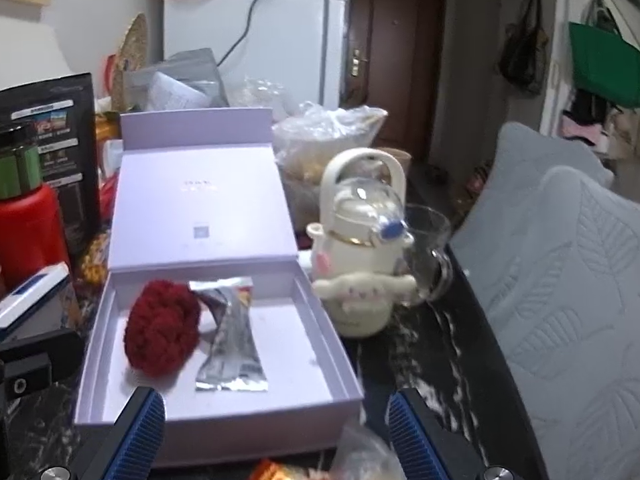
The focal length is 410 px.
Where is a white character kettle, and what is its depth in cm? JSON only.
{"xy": [361, 238], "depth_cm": 38.4}
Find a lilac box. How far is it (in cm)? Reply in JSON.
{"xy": [202, 201], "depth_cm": 51.6}
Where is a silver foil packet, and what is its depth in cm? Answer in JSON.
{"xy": [231, 368], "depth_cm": 37.8}
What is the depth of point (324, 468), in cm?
31.2
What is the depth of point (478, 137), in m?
2.751
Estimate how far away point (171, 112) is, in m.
0.546
